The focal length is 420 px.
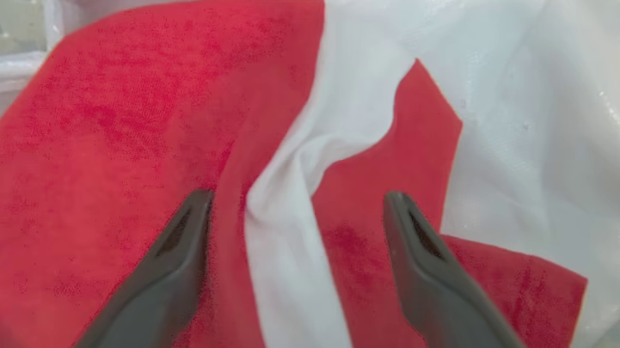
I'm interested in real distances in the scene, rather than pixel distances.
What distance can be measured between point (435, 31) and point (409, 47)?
13 mm

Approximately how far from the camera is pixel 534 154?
0.157 meters

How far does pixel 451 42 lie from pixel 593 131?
59 millimetres

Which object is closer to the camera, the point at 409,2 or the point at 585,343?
the point at 585,343

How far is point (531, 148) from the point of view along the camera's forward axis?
0.514ft

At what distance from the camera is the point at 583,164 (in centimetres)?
15.1

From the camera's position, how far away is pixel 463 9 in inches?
6.43

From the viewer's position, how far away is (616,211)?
5.69 inches

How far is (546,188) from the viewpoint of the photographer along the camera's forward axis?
15.5cm

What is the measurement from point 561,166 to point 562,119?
1.7cm

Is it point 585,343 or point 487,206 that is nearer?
point 585,343

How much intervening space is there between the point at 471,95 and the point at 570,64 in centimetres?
3.6

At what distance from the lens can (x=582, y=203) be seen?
0.495 feet

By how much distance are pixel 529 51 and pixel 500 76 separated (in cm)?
1.3

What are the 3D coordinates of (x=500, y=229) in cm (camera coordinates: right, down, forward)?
(6.9, 2.0, 15.3)

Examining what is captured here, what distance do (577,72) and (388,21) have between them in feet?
0.231

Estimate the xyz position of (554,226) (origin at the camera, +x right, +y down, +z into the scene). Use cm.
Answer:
(8.8, 1.9, 15.2)

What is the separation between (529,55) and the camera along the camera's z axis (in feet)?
0.520

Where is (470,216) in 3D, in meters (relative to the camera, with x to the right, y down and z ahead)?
(0.058, 0.015, 0.153)

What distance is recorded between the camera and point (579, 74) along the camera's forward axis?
6.15 inches
